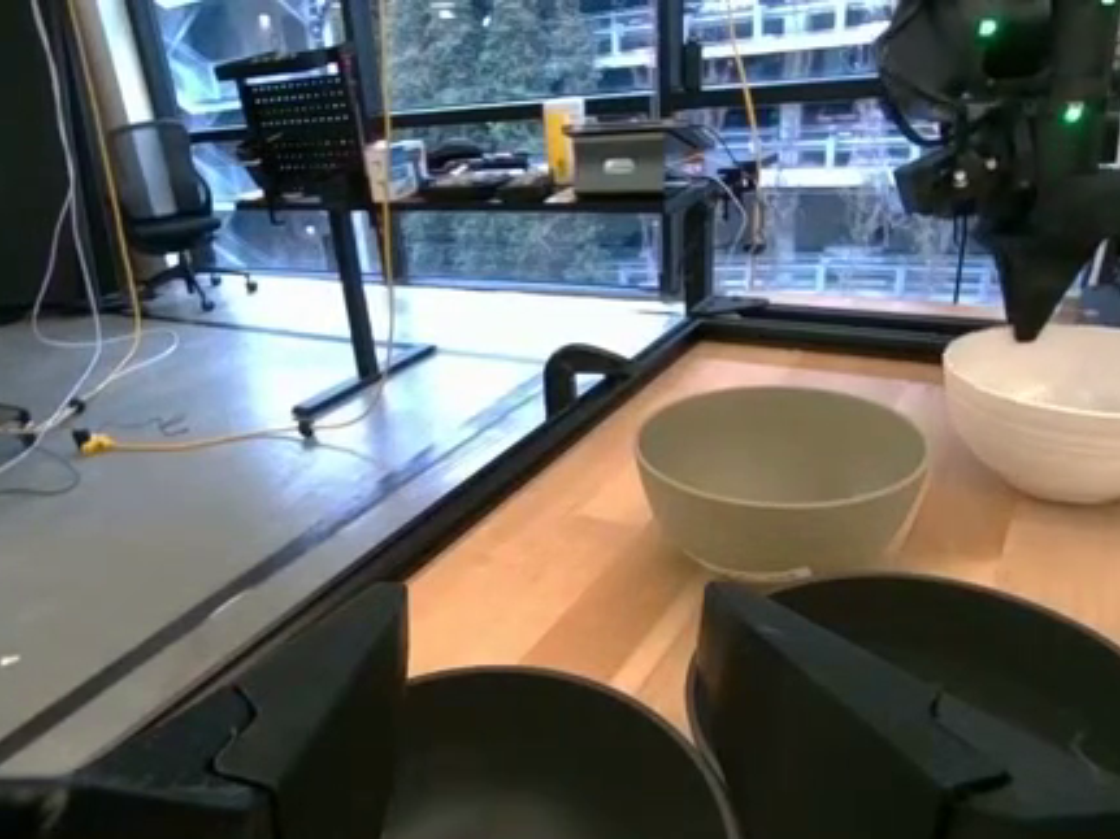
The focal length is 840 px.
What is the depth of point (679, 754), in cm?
26.4
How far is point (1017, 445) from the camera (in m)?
0.48
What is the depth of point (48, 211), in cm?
392.3
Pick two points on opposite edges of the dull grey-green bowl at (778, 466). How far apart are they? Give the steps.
Actual size ≈ 13.0 cm
Opposite edges: (645, 484), (923, 484)
Size in the image = 923 - 645 = 278 px
